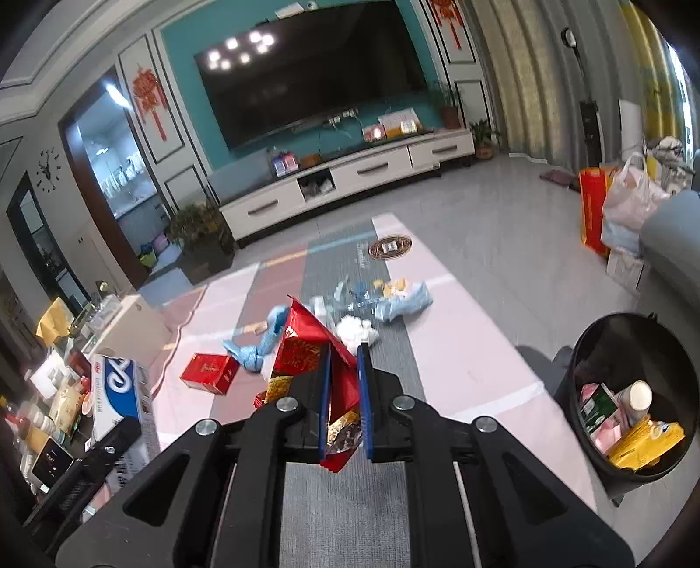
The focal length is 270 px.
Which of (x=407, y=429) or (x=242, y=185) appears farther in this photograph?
(x=242, y=185)

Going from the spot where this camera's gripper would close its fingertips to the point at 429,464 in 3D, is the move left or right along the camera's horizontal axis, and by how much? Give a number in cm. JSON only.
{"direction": "right", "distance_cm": 1.8}

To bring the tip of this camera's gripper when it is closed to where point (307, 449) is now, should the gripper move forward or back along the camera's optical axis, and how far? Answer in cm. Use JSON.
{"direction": "back", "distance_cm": 6.9}

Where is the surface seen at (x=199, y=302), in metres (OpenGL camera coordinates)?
(-0.347, -0.043, -0.569)

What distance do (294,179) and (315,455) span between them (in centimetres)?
189.9

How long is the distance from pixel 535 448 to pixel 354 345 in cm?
23.0

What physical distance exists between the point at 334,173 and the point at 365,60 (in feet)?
3.308

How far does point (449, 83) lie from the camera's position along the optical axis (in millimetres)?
1745

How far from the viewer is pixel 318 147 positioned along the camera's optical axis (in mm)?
1917

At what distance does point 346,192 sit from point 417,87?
44.33 inches

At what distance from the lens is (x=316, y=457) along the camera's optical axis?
0.061 meters

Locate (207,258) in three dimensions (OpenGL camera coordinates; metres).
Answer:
(-0.975, 0.179, -1.707)

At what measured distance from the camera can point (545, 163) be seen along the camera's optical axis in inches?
66.55

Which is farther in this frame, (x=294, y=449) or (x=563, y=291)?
(x=563, y=291)

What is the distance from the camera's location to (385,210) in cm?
168.7

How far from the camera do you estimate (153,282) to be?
225.3cm

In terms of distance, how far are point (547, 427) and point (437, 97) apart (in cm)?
242.2

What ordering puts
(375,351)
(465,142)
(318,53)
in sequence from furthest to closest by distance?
(465,142)
(318,53)
(375,351)

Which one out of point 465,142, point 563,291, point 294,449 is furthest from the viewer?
point 465,142

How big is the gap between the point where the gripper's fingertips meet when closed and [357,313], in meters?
0.254

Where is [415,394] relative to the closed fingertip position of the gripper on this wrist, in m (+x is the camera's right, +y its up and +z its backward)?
(0.070, -0.077, -0.126)

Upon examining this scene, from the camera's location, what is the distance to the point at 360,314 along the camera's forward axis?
1.243ft

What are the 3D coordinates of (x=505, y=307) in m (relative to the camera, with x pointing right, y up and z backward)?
(0.530, -0.080, -0.791)

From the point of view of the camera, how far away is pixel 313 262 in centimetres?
53.7

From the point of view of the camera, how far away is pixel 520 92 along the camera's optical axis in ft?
4.961

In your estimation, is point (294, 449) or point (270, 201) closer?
point (294, 449)

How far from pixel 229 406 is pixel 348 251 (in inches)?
14.01
